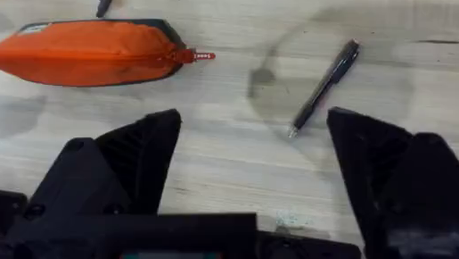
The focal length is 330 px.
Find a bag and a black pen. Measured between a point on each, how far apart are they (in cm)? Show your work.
Bag: pixel (87, 53), depth ≈ 36.1 cm
Black pen: pixel (324, 86), depth ≈ 40.5 cm
Difference across the image ≈ 27.5 cm
Depth difference = 40.5 − 36.1 = 4.4 cm
Distance = √(difference across the image² + depth difference²) = √(27.5² + 4.4²) = 27.8 cm
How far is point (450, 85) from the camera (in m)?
0.390
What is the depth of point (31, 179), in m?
0.491
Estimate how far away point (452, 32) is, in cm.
38.0
